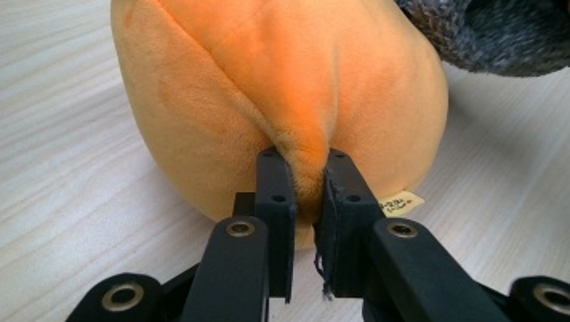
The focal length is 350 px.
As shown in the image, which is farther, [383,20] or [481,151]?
[481,151]

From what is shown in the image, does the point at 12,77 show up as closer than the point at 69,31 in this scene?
Yes

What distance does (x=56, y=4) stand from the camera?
227 mm

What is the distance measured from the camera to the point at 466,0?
155 millimetres

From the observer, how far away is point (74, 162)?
0.545 feet

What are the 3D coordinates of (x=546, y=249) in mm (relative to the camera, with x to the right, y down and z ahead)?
(145, 49, 197)

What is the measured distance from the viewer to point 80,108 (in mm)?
185

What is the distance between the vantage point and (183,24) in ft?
0.295

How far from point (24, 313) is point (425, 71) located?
17.3 centimetres

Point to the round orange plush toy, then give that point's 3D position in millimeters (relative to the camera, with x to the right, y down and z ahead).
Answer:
(276,79), at (-2, -21, 89)

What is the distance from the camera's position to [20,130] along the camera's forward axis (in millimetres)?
169

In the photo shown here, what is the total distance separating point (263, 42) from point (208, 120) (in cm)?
2.7

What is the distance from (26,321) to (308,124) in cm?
13.0

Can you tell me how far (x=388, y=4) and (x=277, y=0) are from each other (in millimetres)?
42

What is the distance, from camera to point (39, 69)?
193 mm

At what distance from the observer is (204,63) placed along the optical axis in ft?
0.300

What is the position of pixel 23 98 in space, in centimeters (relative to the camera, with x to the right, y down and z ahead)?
(-14.1, -3.4, 18.0)

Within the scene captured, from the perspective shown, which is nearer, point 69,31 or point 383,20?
point 383,20
